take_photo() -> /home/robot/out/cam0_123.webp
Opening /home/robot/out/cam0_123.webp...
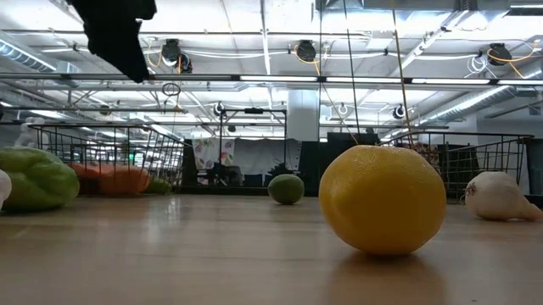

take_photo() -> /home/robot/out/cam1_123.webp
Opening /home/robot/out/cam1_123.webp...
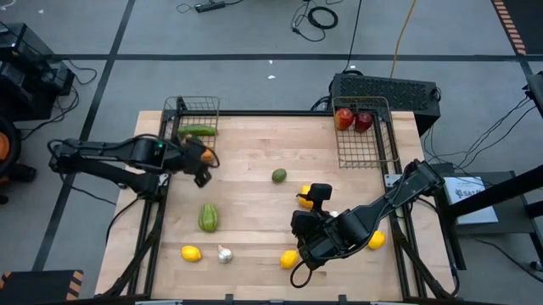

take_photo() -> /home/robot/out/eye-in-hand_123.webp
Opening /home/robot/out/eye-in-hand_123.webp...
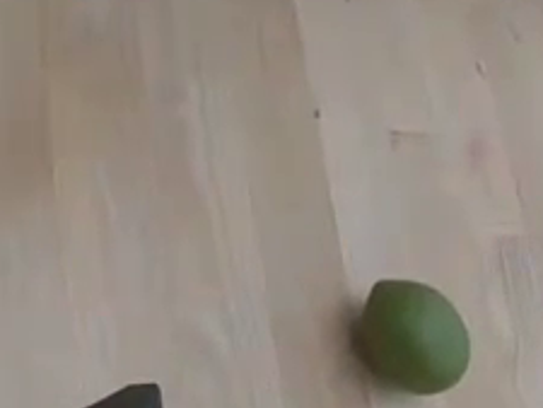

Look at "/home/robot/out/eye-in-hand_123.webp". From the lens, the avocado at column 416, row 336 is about 36.9 centimetres away.
